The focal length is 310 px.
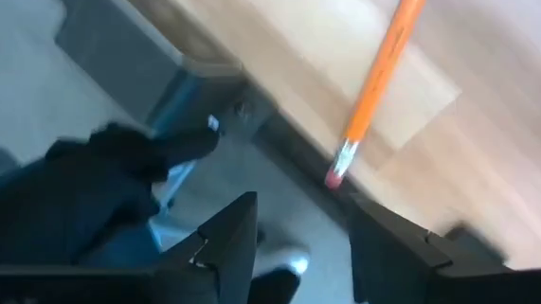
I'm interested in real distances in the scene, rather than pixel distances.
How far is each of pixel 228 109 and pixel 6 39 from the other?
14.2 centimetres

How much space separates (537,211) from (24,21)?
269 millimetres

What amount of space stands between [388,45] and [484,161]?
6.1 cm

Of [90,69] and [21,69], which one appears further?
[21,69]

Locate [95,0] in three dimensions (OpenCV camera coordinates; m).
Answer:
(-0.049, -0.042, 0.085)

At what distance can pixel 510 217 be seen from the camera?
12.6 cm

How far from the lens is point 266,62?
13.3 cm

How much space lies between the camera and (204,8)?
0.437 ft

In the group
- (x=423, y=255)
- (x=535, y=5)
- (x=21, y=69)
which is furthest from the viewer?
(x=21, y=69)

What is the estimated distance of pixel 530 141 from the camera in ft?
0.390

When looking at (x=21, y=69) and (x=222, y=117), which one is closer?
(x=222, y=117)

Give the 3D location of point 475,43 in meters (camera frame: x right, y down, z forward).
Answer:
(0.078, -0.042, 0.116)

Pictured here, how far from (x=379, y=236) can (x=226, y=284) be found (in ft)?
0.133

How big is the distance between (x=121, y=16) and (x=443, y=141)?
0.124 metres

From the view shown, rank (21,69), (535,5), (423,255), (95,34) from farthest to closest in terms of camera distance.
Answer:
(21,69)
(535,5)
(95,34)
(423,255)

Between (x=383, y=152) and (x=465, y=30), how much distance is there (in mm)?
56

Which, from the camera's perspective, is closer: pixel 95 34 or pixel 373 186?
pixel 95 34

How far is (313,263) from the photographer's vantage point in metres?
0.149

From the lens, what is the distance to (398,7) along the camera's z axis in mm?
118

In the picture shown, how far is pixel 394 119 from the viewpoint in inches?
5.01

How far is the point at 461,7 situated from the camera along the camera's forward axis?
4.50 inches

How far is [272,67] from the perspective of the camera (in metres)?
0.133

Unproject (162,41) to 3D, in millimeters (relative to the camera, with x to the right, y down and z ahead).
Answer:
(-30, -31, 84)
